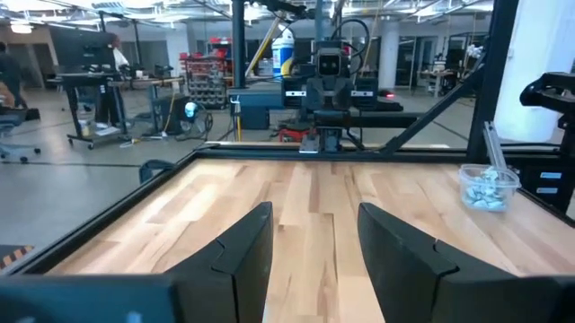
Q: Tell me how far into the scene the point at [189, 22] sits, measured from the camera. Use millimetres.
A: 3513 mm
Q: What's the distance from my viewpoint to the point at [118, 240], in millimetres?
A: 341 mm
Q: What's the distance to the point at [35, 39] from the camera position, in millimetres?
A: 3657 mm
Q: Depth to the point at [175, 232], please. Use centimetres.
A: 35.3 cm
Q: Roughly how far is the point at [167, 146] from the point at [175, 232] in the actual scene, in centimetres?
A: 278.6 cm
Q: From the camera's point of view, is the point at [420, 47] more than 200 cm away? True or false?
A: true
